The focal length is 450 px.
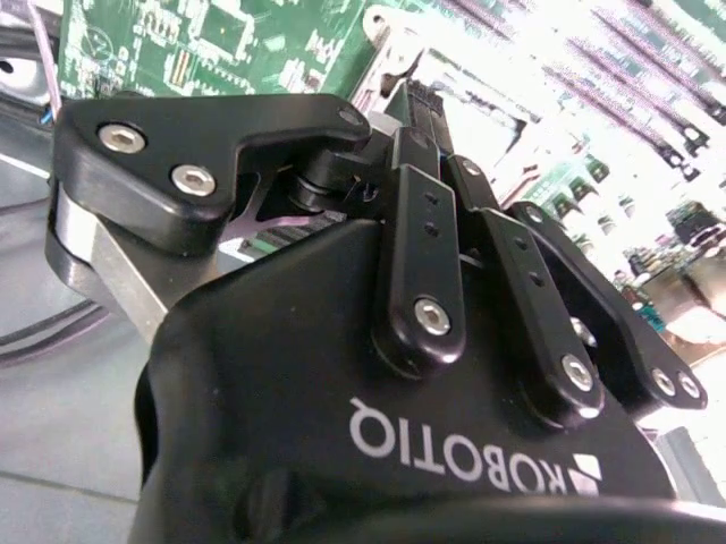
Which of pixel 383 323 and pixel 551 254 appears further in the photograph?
pixel 551 254

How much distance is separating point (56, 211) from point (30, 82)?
16.0 centimetres

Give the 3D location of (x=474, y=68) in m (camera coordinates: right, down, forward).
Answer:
(0.040, -0.072, 0.160)

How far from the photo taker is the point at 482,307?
0.267ft

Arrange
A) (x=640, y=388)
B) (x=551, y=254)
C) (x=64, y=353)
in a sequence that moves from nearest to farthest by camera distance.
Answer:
(x=640, y=388), (x=551, y=254), (x=64, y=353)

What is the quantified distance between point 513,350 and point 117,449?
130 mm

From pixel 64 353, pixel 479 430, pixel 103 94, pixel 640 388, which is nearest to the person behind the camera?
pixel 479 430

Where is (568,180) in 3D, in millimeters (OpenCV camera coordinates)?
(89, -39, 194)

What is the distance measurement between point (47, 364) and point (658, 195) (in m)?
0.248

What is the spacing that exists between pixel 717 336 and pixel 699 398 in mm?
168

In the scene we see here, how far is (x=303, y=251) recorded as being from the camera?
0.239ft

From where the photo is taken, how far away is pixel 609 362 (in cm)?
9.1

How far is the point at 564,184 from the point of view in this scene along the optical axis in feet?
0.639

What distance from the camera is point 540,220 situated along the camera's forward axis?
11.2cm

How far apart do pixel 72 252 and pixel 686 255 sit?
0.833ft

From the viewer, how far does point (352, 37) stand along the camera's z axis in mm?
158

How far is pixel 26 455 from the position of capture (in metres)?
0.128

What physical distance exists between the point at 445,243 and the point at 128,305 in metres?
0.055

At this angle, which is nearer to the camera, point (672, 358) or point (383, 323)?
point (383, 323)

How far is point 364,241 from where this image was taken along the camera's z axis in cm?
8.0

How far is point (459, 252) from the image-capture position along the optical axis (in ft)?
0.327

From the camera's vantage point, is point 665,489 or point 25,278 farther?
point 25,278

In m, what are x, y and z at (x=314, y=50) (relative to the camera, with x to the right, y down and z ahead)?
(-0.017, -0.079, 0.161)
